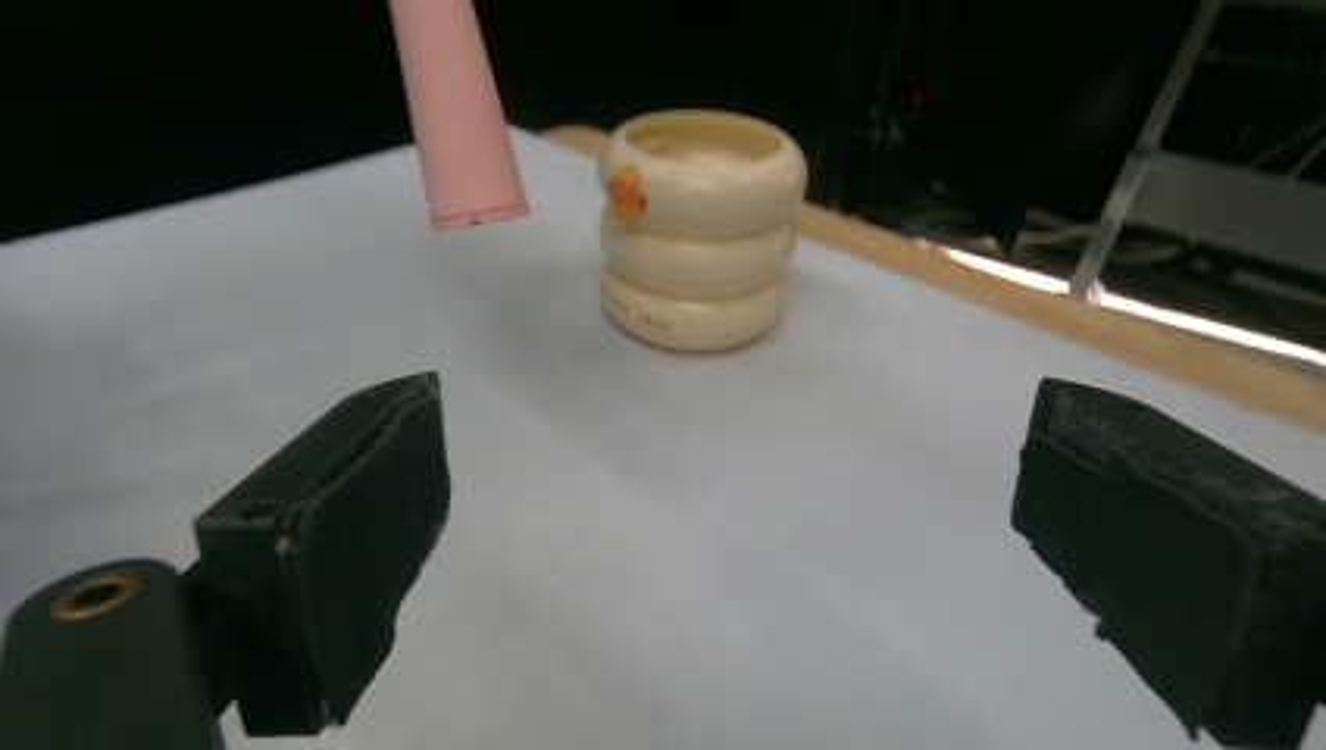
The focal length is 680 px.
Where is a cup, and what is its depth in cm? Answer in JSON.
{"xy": [702, 235], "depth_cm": 30.9}
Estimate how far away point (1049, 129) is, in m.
1.534
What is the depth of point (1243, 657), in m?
0.062
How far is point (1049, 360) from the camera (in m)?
0.362
